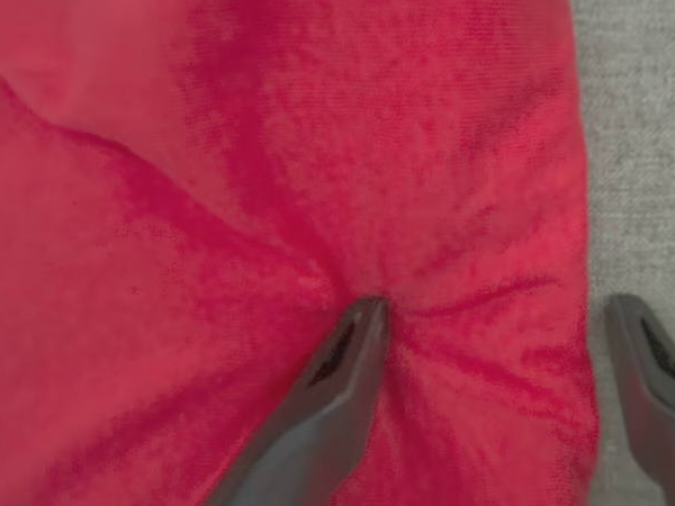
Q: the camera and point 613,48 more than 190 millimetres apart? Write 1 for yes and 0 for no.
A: 0
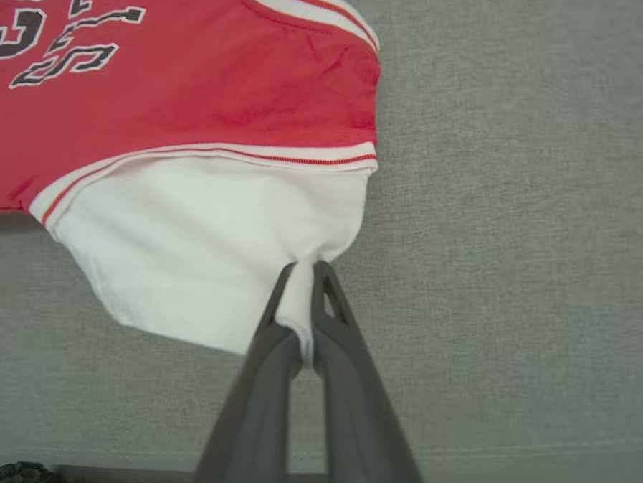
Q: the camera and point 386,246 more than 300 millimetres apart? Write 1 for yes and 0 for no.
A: 0
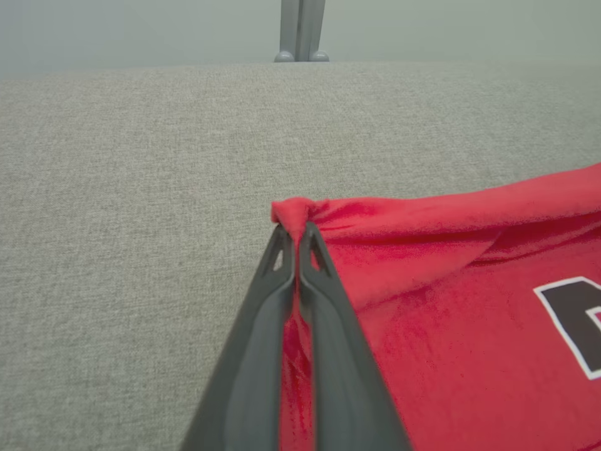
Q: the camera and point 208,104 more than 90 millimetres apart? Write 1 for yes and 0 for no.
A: 1
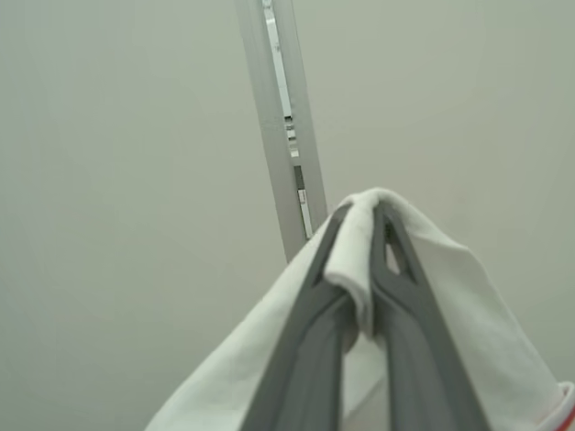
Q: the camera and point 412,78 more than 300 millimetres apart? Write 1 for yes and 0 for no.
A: 1
